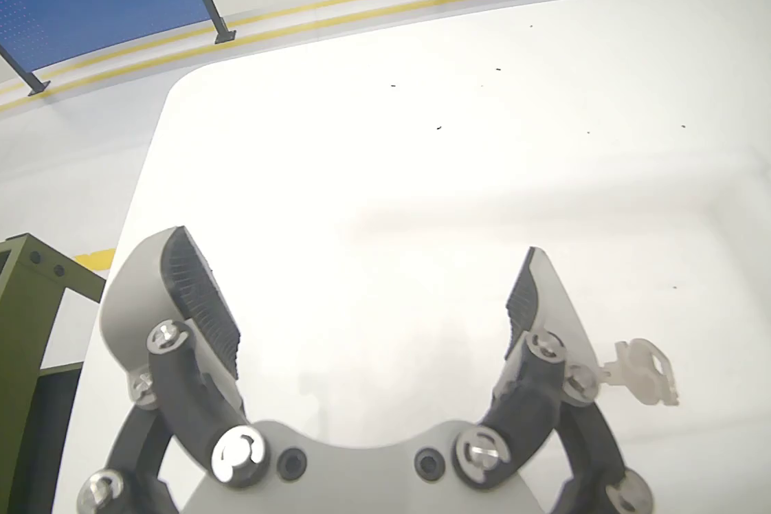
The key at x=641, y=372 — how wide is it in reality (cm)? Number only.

2.8

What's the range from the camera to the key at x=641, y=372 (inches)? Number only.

5.7

